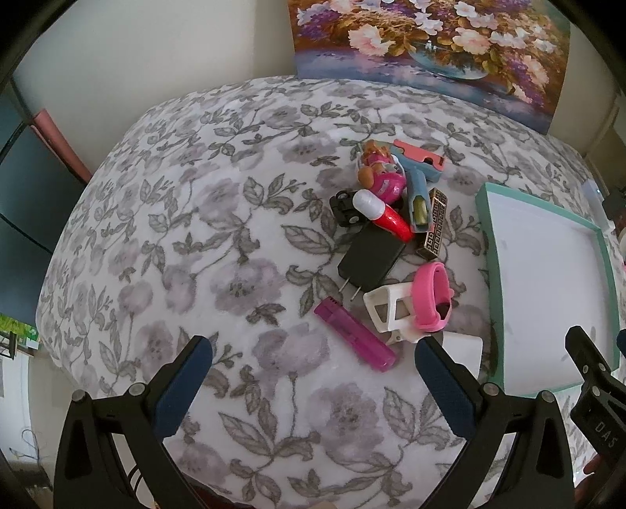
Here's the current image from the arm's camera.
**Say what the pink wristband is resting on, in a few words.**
A white plastic object

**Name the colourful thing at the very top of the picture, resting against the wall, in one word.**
Painting

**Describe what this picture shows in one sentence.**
A gripper's dark arms reach over a table with a grey floral cloth, where a pile of small items including a black plug adapter and a pink wristband sits beside a white tray with a green rim.

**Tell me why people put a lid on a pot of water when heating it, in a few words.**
To make it boil faster

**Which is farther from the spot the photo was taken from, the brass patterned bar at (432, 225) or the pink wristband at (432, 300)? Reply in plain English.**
The brass patterned bar.

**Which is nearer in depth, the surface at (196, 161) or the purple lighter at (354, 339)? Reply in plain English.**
The purple lighter at (354, 339).

